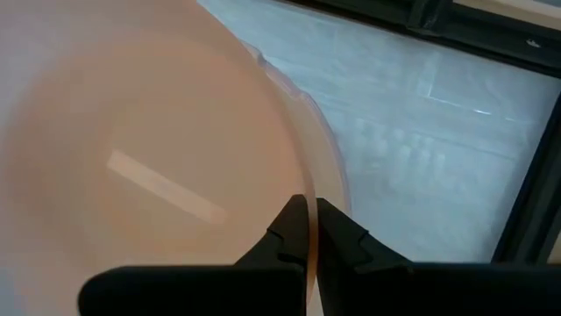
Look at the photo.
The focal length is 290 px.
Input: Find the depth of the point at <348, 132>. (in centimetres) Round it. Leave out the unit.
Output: 21
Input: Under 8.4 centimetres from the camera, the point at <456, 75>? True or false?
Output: false
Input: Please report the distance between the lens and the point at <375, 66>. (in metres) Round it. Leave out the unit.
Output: 0.21
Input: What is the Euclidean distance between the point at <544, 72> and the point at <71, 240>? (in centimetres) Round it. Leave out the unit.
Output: 31
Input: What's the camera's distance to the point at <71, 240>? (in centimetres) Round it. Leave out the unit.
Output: 14
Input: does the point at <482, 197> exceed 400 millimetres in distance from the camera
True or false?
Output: false
